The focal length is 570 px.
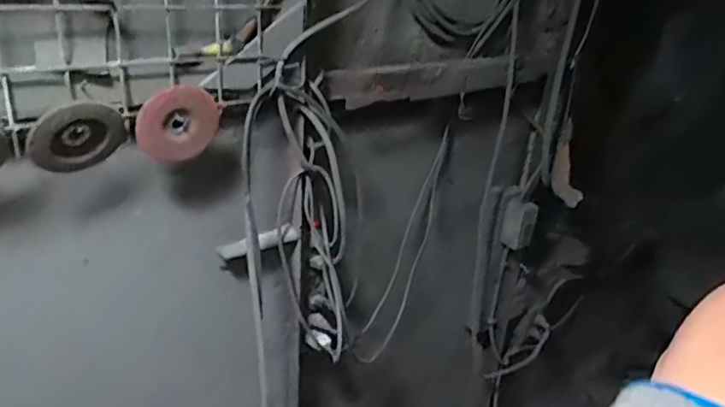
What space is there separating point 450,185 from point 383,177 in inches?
7.20

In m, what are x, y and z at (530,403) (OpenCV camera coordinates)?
(0.534, 0.634, 1.812)

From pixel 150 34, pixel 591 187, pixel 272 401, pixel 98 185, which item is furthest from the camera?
pixel 591 187

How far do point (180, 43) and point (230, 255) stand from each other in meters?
0.282

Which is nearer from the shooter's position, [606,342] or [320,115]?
[320,115]

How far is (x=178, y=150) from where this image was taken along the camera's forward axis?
0.647 metres

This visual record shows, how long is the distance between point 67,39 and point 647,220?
4.496ft

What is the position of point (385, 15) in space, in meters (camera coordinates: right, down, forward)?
(0.035, -0.287, 0.871)

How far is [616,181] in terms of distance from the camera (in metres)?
1.336

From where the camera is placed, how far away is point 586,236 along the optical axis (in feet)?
4.982

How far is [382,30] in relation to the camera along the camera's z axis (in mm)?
879

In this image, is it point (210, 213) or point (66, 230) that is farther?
point (210, 213)

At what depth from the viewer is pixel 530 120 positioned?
1107 millimetres

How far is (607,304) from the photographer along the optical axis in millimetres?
1442

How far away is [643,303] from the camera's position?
1.427 m

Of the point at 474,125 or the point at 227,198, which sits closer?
the point at 227,198

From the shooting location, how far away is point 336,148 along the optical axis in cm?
77.3

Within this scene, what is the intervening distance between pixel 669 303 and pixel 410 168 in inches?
33.21

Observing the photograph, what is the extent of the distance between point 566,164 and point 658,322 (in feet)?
2.233

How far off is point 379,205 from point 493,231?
28.6 cm

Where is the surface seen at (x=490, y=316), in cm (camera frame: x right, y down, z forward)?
(28.3, 25.0, 126.1)

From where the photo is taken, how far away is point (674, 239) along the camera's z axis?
1.486 metres

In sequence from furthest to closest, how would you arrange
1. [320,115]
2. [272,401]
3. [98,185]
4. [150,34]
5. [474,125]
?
[474,125] → [272,401] → [320,115] → [98,185] → [150,34]
